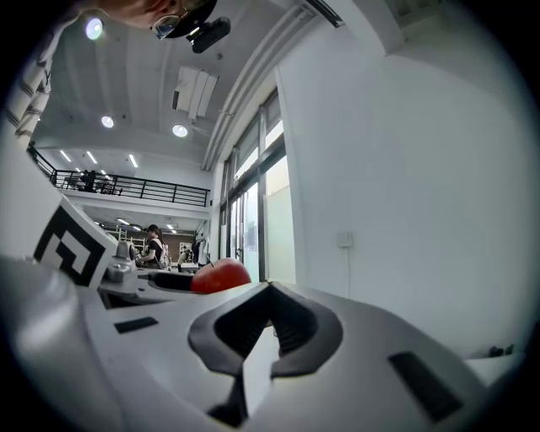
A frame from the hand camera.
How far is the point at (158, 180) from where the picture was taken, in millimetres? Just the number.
3733

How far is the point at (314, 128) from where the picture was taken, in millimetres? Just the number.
861

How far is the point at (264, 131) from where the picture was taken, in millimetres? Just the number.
2314

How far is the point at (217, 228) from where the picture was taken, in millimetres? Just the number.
3763

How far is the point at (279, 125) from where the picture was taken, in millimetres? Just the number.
1963

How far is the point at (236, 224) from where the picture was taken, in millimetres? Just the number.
2590

